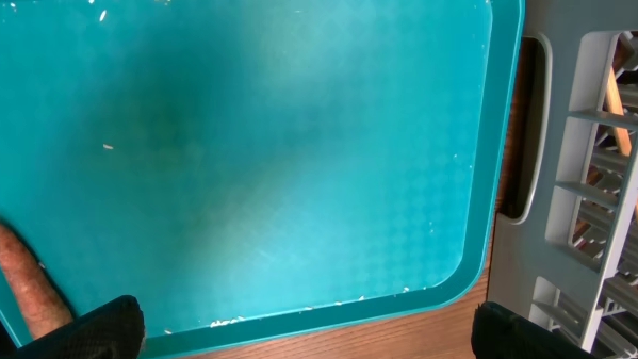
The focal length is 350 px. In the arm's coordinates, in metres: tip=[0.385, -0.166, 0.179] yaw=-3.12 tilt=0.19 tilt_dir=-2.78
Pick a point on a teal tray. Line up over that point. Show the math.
Teal tray: pixel (265, 149)
Where the gripper would land: (265, 146)
Error right in the image ~ 0.000 m
Error up in the image ~ -0.003 m
Image right, in the arm's axes = (cos(yaw), sin(yaw)) = (cos(-3.12), sin(-3.12)) = (-1.000, -0.022)
Image up, in the arm's axes = (-sin(yaw), cos(yaw)) = (0.022, -1.000)
Move = error right * image right + error up * image up = 0.000 * (-1.000, -0.022) + (-0.003) * (0.022, -1.000) = (0.000, 0.003) m
New position = tip + move = (0.385, -0.166) + (0.000, 0.003) = (0.385, -0.163) m
Distance to move = sqrt(0.000**2 + 0.003**2) = 0.003 m
Lined up already (within 0.02 m)? 0.003 < 0.02, so yes
